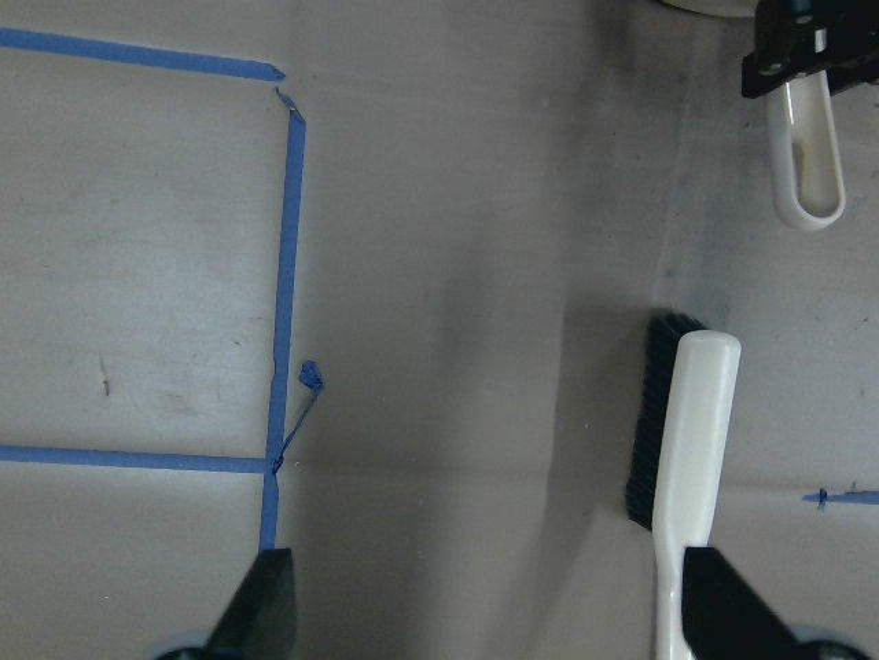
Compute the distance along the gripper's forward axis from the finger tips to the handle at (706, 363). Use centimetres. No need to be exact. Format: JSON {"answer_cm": 21}
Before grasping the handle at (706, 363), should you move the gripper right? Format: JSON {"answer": true}
